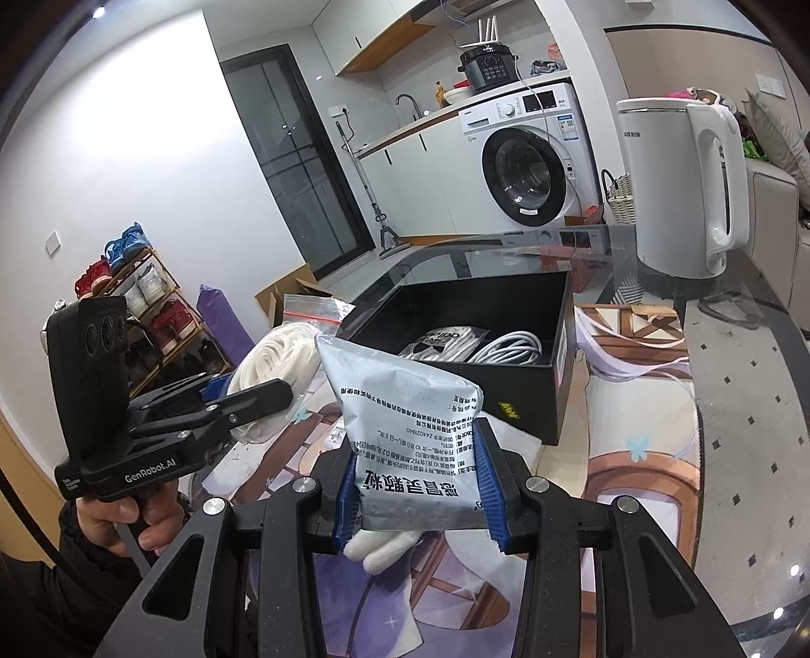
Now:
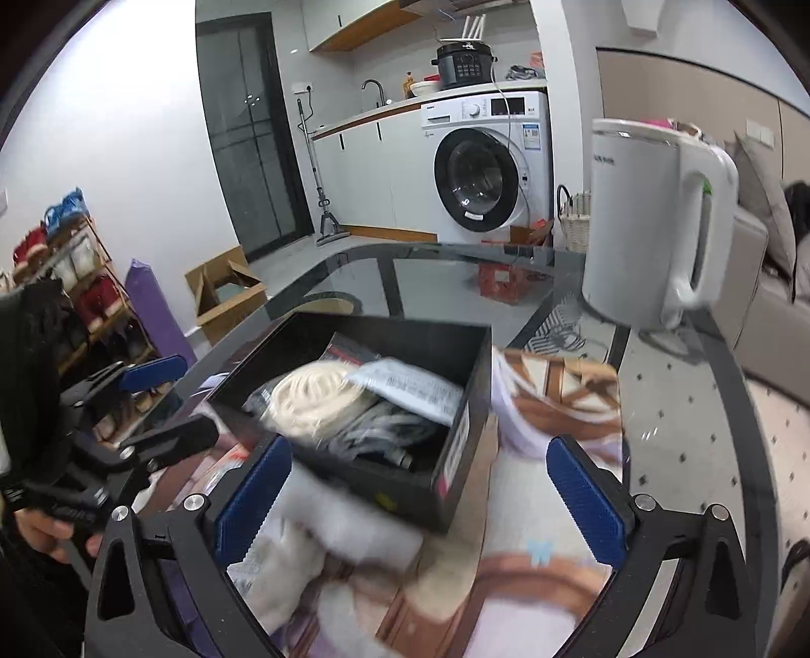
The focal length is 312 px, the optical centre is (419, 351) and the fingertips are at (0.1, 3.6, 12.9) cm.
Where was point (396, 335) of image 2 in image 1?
[490, 294]
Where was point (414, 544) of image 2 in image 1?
[536, 445]
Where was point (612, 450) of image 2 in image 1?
[683, 368]
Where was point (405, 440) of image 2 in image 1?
[518, 356]
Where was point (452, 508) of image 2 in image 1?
[561, 416]
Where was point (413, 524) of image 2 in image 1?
[531, 435]
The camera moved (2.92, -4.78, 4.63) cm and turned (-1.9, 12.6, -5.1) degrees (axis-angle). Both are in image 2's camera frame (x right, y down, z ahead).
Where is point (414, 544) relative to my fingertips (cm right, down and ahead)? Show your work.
In image 1: (536, 445)
Lens distortion: too large to triangulate
Depth: about 14.7 cm
Right of the camera: about -0.3 cm
Down from the camera: about 10.6 cm
From the fingertips = (right, down, depth) - fingertips = (-0.3, 10.6, 14.7) - (0.1, 3.6, 12.9) = (-0.4, 7.0, 1.8) cm
Between the fingers? no
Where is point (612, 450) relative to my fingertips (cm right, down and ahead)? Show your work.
In image 1: (683, 368)
Lens distortion: too large to triangulate
Depth: about 18.6 cm
Right of the camera: about 14.0 cm
Down from the camera: about 7.2 cm
From the fingertips = (right, down, depth) - fingertips = (14.0, 7.2, 18.6) - (0.1, 3.6, 12.9) = (13.9, 3.6, 5.7) cm
Between the fingers? no
